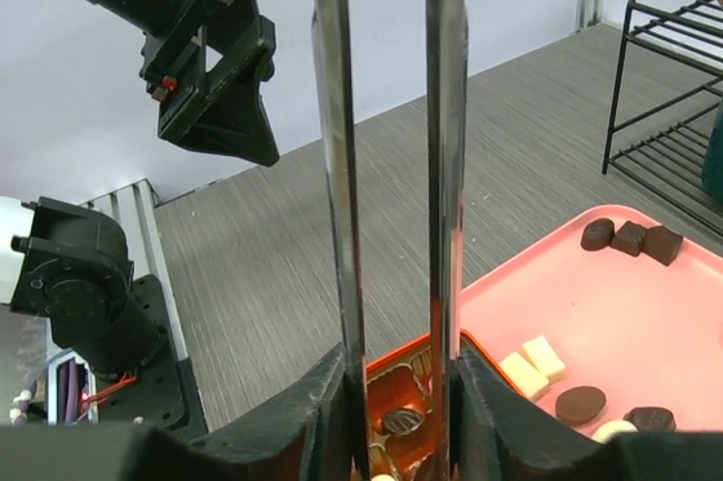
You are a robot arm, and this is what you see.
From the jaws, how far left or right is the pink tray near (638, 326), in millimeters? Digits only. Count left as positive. -177
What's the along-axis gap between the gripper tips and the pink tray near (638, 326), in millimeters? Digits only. 154
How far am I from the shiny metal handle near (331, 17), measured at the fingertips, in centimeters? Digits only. 9.8
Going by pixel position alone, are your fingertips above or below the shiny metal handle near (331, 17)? below
